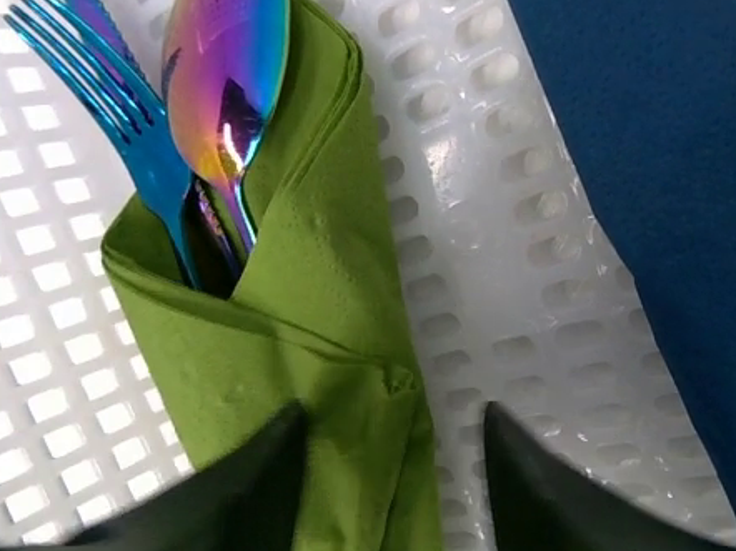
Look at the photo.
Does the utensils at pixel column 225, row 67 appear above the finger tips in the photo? yes
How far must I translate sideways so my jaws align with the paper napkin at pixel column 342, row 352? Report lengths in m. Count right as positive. -0.010
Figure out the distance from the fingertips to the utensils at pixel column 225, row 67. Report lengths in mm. 84
